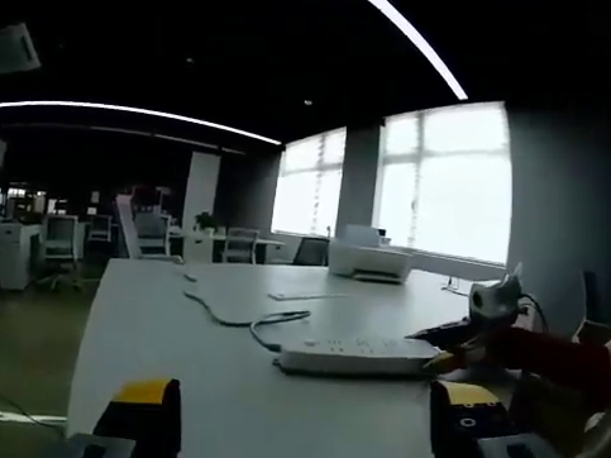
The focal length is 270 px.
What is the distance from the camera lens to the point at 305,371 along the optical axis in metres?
0.300

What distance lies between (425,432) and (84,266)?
197.38 inches

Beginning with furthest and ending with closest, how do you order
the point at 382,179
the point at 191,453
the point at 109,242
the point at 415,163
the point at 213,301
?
the point at 109,242 → the point at 382,179 → the point at 415,163 → the point at 213,301 → the point at 191,453

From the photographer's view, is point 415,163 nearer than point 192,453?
No

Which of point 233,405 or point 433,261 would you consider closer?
point 233,405

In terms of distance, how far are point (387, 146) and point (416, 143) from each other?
44.6 cm

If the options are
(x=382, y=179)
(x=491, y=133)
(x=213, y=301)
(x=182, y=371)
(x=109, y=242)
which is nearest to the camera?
(x=182, y=371)

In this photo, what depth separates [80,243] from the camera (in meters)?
3.634

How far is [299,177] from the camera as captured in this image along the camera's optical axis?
4.753 meters

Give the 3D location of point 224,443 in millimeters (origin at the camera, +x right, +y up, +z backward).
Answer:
(-65, -169, -154)

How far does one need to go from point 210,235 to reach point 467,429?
3758 mm

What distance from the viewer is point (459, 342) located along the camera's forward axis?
0.355m

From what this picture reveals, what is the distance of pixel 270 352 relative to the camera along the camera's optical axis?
351 mm

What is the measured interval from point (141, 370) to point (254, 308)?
0.347 m

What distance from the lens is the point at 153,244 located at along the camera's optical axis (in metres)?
2.762

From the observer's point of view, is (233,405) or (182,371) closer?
(233,405)

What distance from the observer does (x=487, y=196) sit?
7.444 feet

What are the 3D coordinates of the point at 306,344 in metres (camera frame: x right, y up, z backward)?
(0.002, -0.150, -0.324)

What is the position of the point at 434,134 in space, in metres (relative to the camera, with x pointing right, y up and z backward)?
(1.534, 1.168, -2.790)

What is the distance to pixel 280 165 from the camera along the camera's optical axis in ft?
17.236

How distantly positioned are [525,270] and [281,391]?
264.5cm

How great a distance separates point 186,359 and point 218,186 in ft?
20.666

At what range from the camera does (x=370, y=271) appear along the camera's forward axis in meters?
1.304
